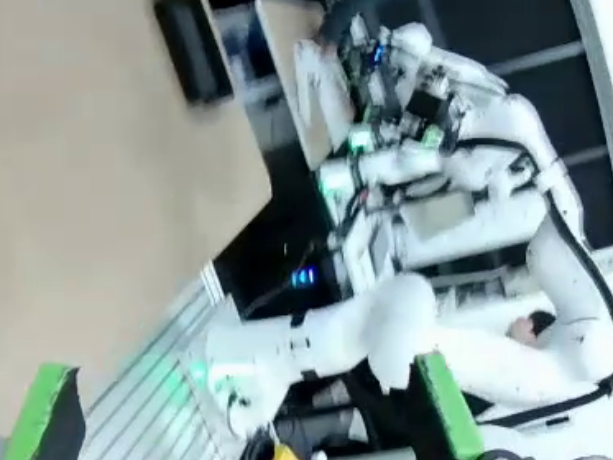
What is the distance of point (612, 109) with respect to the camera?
424.1 centimetres

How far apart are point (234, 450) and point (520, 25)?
431.7 cm

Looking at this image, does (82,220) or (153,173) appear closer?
(82,220)

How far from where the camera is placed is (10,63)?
0.489 m

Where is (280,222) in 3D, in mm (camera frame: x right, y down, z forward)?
(-93, -26, 2118)

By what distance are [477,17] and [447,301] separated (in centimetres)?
242.1

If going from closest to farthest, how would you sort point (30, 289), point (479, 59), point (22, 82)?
point (30, 289)
point (22, 82)
point (479, 59)

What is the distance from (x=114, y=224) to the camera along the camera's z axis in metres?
0.604

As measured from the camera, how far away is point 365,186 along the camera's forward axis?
7.099 feet

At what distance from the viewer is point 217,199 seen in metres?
0.873

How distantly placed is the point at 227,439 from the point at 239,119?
22.27 inches

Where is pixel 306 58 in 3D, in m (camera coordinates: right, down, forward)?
(0.006, -0.637, 2.154)

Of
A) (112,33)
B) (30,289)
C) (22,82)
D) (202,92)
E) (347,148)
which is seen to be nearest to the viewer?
(30,289)

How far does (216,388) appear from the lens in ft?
3.192

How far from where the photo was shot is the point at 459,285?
17.085 feet

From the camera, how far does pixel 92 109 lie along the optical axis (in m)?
0.611

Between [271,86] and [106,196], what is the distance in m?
1.435

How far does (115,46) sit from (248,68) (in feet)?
5.130

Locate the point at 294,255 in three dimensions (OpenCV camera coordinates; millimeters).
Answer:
(-41, 94, 2179)

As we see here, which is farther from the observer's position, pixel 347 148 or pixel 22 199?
pixel 347 148

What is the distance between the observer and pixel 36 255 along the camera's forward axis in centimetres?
47.9

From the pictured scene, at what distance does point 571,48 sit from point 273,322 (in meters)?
4.284

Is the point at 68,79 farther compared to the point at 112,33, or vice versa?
the point at 112,33
